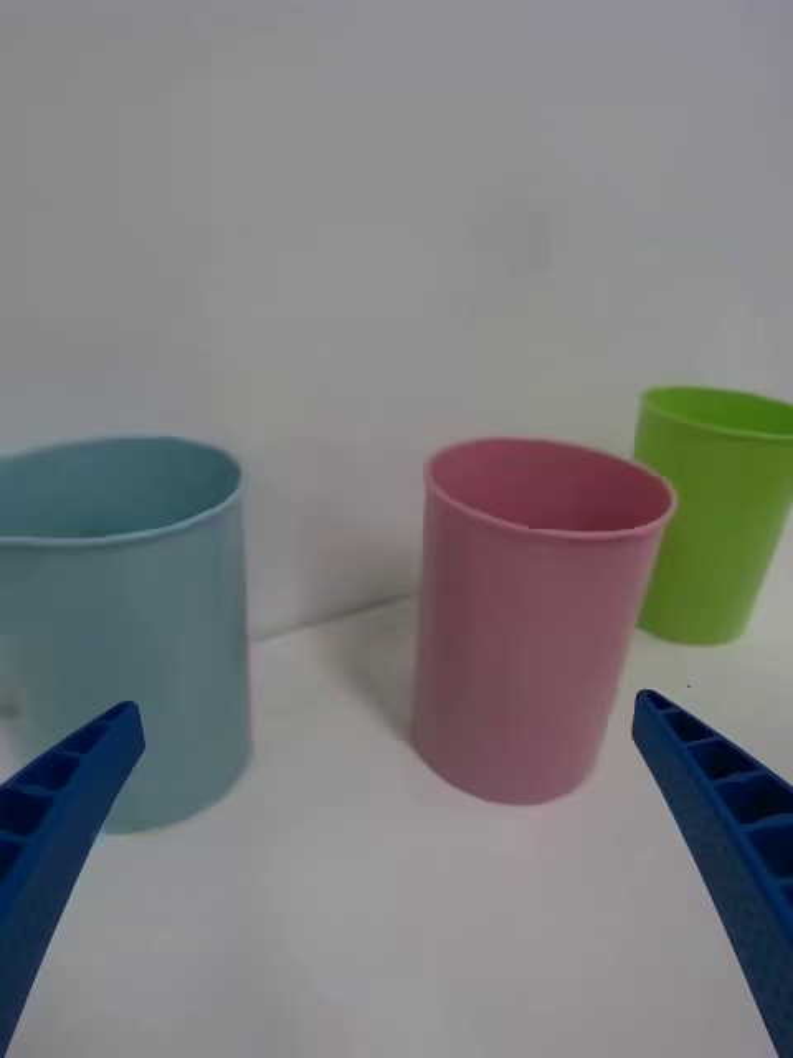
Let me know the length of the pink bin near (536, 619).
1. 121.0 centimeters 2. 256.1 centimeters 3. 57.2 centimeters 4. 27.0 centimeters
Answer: 4.
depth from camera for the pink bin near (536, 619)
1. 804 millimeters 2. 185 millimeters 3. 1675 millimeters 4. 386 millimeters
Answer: 4.
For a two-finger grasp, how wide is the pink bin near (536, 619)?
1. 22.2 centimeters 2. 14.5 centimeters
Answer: 2.
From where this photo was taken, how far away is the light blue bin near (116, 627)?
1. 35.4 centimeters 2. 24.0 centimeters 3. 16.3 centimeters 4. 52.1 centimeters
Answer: 1.
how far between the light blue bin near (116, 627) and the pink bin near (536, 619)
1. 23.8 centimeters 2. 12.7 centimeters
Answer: 1.
